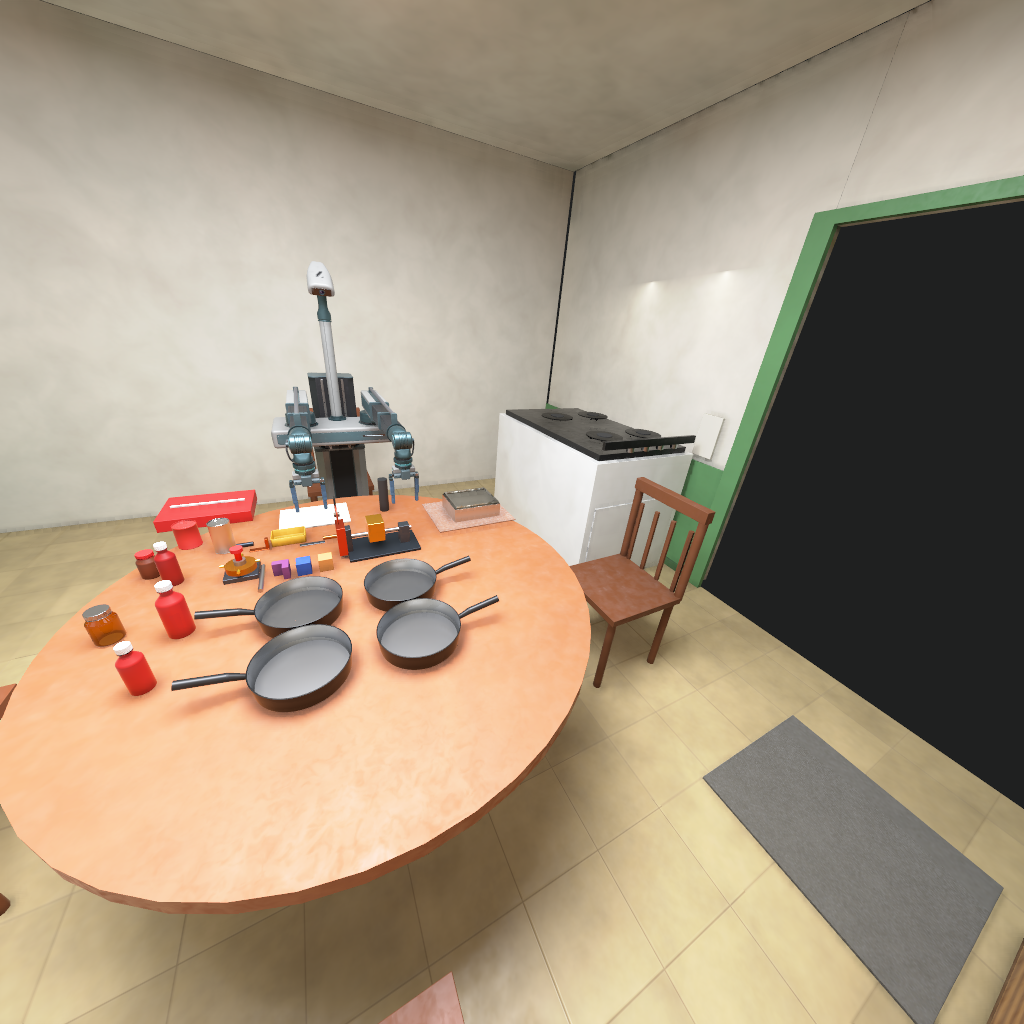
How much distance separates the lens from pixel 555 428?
2.735 meters

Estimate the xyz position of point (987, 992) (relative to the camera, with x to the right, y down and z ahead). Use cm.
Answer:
(137.3, 138.7, 107.6)

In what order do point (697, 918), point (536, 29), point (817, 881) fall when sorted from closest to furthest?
point (697, 918), point (817, 881), point (536, 29)

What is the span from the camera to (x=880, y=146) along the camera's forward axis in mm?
1643

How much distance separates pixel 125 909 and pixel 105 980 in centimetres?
14.7

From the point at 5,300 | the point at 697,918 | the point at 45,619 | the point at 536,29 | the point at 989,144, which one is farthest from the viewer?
the point at 5,300

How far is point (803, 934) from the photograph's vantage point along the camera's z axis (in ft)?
3.781

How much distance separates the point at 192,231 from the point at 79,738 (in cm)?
309.4

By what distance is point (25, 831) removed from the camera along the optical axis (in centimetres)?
64.4

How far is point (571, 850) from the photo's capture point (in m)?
1.293

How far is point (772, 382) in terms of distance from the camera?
2.100m

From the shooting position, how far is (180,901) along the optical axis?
58.4cm

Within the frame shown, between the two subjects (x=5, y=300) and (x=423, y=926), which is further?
(x=5, y=300)

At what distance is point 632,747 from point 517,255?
386.3 cm

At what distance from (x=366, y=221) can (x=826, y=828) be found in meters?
4.341

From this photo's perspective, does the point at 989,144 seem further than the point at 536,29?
No

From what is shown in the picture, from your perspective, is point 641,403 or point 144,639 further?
point 641,403

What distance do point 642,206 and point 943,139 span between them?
65.74 inches

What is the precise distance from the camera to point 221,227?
2501 millimetres

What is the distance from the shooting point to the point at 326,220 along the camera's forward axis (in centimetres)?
272.5

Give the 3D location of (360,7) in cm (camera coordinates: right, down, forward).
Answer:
(-69.9, -232.7, 171.9)

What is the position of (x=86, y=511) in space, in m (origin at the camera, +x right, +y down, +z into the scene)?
(-3.212, -0.004, 2.813)

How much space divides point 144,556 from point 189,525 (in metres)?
0.208
